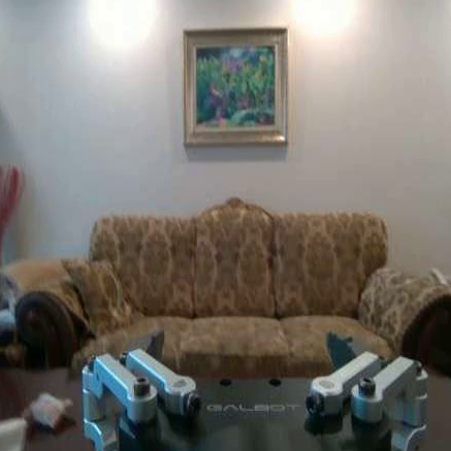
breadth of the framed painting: 0.77 metres.
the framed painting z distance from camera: 2.54 metres.
